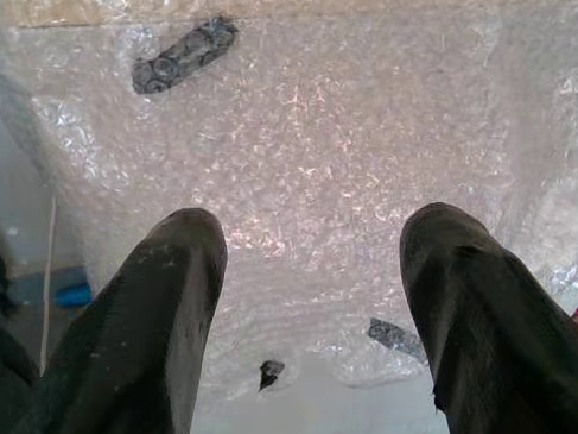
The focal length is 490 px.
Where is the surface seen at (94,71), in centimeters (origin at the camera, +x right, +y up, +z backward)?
(-9.7, 7.2, -23.5)

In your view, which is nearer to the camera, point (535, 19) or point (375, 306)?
point (535, 19)

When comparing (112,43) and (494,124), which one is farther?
(494,124)

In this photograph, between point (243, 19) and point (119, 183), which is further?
point (119, 183)

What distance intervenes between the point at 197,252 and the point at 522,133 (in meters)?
0.267

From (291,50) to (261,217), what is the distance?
99 millimetres

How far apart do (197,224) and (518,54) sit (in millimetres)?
240

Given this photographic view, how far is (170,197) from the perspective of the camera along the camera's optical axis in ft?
0.908

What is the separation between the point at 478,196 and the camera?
1.001 ft

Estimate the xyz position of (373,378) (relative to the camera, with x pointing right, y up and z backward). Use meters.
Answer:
(0.066, -0.126, -0.379)

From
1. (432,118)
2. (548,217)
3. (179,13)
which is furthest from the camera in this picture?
(548,217)

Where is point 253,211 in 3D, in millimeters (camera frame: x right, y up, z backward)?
(-21, 4, -287)

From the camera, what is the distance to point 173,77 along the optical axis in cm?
24.0

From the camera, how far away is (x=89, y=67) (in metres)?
0.233

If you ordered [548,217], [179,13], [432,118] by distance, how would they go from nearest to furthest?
[179,13] < [432,118] < [548,217]

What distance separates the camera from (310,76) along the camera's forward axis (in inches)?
9.84

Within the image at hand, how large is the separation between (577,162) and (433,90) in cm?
12.6

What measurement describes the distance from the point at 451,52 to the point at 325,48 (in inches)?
2.69

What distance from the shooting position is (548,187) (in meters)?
0.318

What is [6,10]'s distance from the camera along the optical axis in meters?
0.224

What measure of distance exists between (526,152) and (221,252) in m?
0.257

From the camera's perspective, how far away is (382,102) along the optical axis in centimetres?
26.3

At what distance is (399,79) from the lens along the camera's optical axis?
10.12 inches
